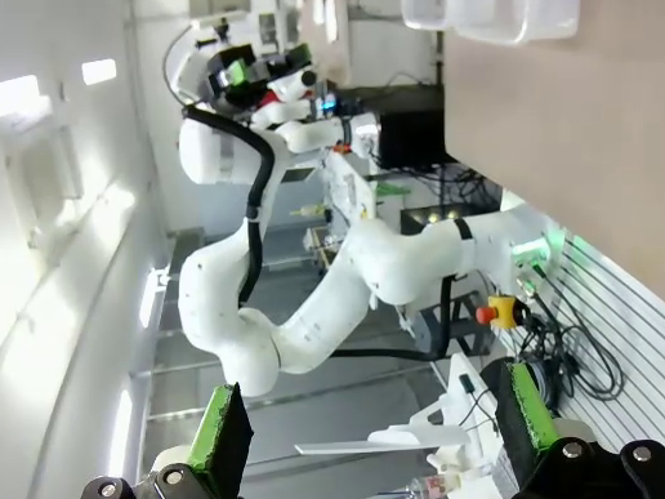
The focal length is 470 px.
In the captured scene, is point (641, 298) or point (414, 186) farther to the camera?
point (414, 186)

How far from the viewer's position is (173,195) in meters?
4.976

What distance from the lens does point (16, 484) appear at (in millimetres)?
1709

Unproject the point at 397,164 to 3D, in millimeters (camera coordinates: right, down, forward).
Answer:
(289, -383, 2069)

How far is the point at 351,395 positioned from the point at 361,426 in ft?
1.135

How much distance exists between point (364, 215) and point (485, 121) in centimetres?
130.4

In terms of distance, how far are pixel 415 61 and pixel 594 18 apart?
8.304 ft

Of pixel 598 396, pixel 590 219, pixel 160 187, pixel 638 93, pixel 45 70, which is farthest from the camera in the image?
pixel 160 187

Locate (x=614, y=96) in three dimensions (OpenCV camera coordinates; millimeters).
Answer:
(340, -193, 480)

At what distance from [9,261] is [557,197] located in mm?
2477

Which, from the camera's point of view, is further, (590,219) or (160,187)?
(160,187)

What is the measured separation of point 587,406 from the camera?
0.800 metres

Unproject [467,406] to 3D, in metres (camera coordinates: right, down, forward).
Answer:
(0.344, 0.402, 1.121)

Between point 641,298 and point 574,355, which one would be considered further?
point 574,355

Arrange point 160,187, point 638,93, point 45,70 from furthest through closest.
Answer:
point 160,187, point 45,70, point 638,93

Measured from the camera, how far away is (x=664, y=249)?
44.1 centimetres

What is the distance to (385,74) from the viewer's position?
9.256 feet

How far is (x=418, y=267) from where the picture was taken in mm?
826

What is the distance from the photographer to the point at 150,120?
4.582m

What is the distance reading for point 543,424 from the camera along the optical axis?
4.05 inches

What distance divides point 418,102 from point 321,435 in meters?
2.920

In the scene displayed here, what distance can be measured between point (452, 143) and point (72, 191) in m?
2.768

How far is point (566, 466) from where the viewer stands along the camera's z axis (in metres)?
0.087
